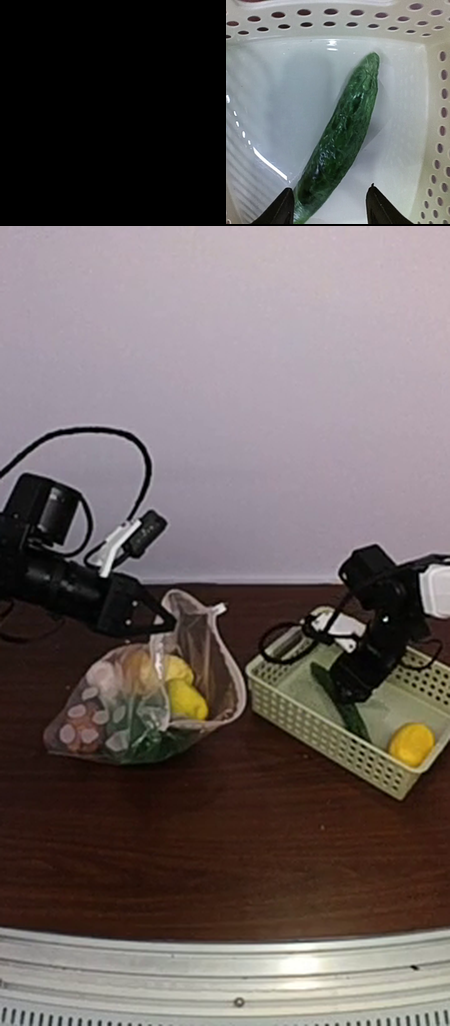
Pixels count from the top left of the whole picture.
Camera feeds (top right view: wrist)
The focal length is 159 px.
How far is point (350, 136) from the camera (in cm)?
10.1
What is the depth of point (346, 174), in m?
0.126
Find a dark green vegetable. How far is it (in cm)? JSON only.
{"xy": [344, 131], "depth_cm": 10.0}
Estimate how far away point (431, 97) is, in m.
0.117
